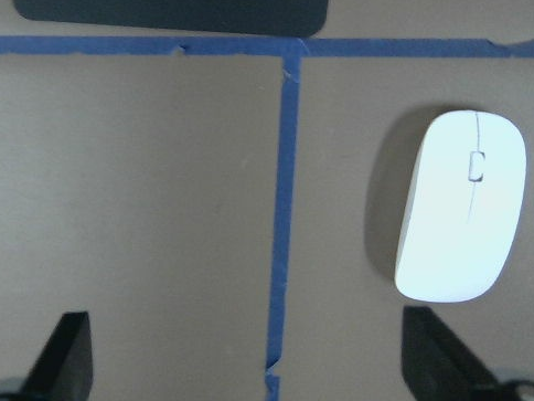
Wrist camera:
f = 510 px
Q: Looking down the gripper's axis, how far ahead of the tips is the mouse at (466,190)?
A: Around 11.5 cm to go.
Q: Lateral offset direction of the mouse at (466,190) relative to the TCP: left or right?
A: Hmm, right.
